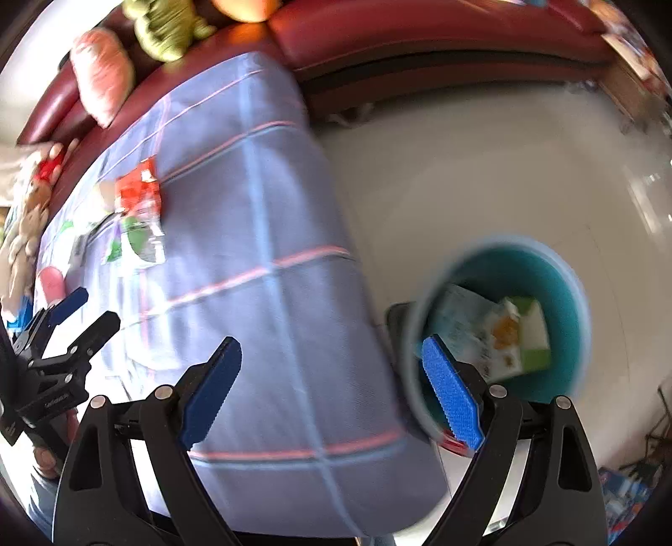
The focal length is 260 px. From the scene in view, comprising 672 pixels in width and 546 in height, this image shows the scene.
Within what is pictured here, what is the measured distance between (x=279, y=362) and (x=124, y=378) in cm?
21.0

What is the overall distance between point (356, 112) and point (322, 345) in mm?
844

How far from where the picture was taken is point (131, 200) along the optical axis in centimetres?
21.5

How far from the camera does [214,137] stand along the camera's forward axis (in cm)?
25.7

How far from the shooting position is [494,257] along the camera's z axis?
9.25 inches

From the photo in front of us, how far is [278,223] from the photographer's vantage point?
20.5 cm

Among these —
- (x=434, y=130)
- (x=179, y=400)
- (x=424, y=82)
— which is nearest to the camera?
(x=179, y=400)

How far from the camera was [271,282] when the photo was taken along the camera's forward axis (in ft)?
0.635

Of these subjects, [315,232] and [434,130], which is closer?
[315,232]

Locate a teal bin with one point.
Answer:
[566, 294]

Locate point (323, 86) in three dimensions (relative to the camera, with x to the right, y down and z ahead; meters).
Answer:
(-0.023, -0.512, 0.582)

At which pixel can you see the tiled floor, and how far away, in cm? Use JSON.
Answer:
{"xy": [484, 168], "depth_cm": 67.8}

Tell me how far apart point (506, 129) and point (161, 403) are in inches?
43.38

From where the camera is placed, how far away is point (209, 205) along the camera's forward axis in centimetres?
22.8

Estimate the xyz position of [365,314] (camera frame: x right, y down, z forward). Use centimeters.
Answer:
(2.5, 3.1, 18.7)

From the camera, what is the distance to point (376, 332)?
0.623 ft

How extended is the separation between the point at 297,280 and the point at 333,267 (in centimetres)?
2.8

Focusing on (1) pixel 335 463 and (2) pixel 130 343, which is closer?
(1) pixel 335 463

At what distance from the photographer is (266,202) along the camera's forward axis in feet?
0.698
